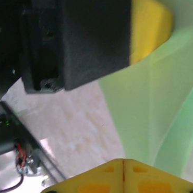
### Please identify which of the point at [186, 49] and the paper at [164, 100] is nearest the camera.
point at [186, 49]

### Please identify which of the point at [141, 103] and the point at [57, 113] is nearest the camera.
point at [141, 103]

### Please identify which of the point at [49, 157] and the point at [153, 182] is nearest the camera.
point at [153, 182]

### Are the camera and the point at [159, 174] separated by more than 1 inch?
Yes.

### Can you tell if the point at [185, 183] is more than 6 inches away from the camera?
No.

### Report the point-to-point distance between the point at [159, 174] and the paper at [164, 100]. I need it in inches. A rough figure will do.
3

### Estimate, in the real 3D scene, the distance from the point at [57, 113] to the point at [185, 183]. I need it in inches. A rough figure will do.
9

